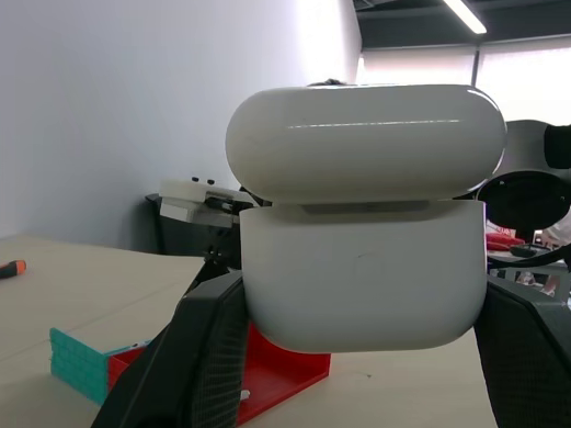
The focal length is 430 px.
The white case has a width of 0.03 metres.
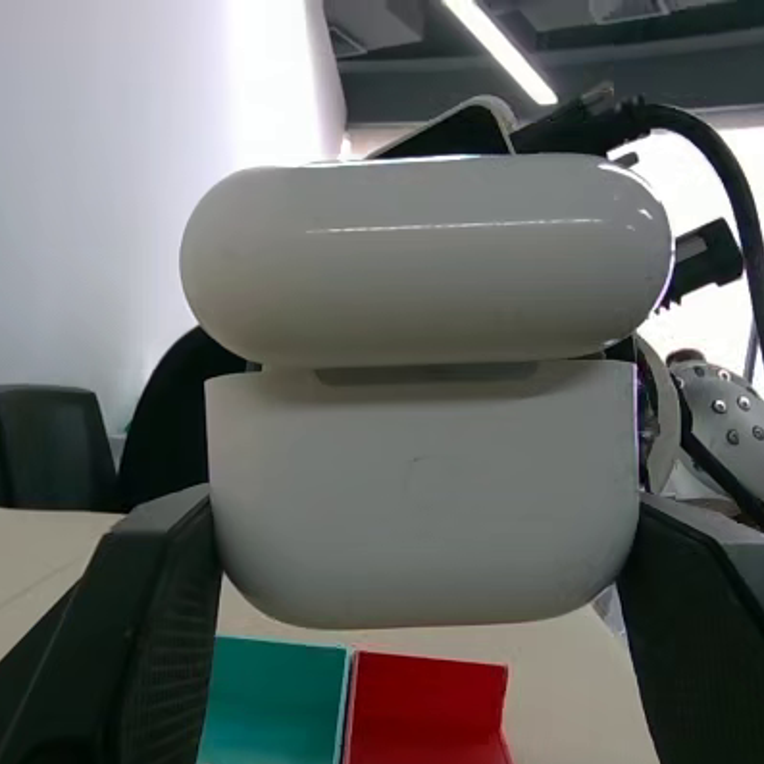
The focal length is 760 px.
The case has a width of 0.03 metres.
